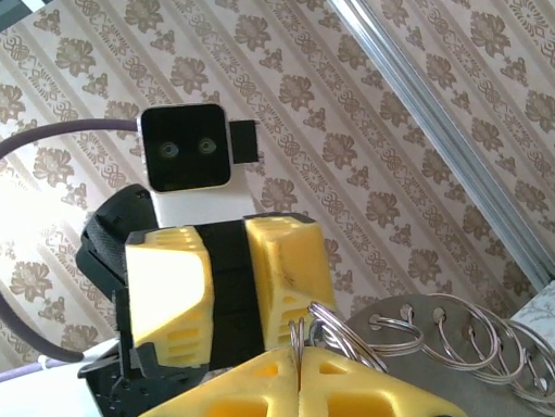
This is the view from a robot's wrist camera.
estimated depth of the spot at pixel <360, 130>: 79 centimetres
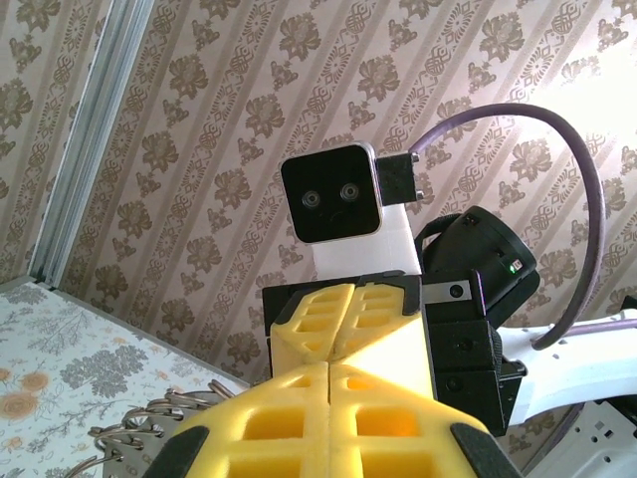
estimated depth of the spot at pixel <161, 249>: 71 centimetres
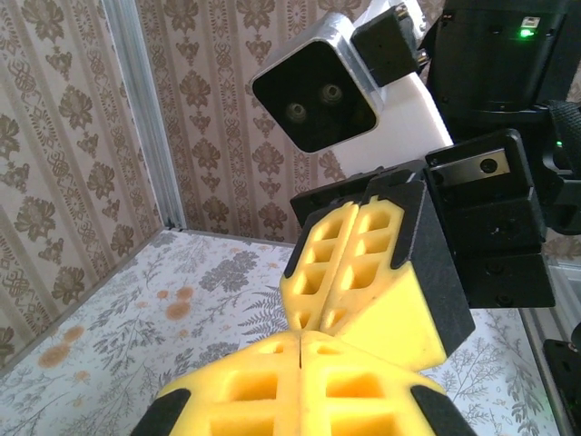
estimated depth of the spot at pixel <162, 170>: 79 centimetres
